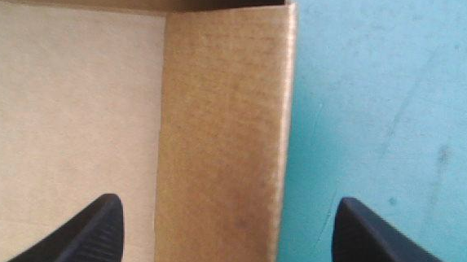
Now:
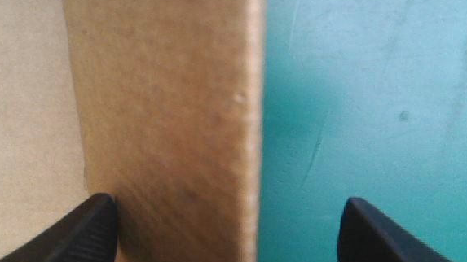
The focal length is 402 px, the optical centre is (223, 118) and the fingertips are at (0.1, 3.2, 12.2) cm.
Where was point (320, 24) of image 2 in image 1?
[332, 128]
